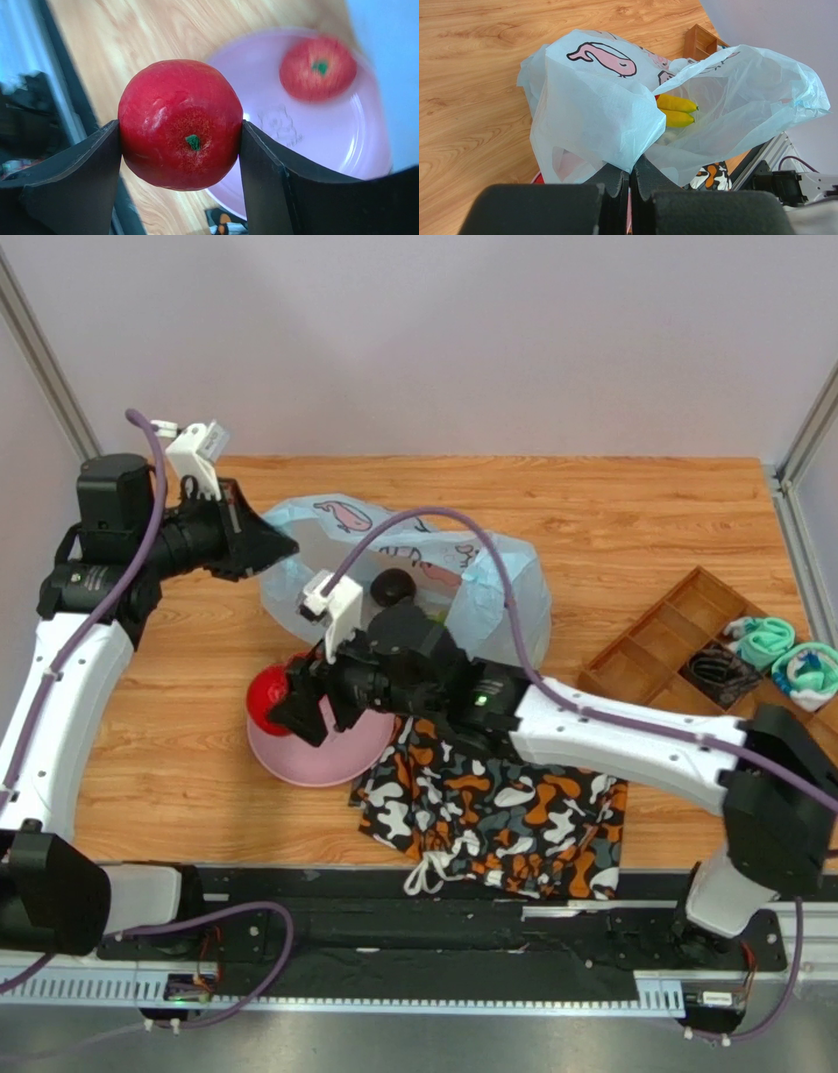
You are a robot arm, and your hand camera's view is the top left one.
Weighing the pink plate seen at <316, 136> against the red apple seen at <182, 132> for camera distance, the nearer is the red apple.
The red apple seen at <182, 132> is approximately 0.059 m in width.
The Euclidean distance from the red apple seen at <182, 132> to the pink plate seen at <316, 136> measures 0.212 m.
